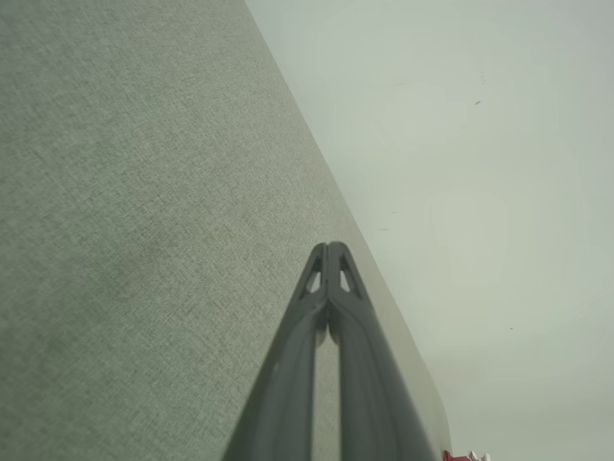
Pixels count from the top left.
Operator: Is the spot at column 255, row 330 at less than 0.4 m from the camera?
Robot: Yes.
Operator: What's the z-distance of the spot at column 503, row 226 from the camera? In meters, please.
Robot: 0.608 m.
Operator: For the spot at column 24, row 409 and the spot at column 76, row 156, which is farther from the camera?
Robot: The spot at column 76, row 156.
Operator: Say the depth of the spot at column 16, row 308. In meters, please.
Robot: 0.119 m.
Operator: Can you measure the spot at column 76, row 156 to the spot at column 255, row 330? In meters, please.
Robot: 0.146 m.
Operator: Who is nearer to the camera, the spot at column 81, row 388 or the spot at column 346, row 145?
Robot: The spot at column 81, row 388.
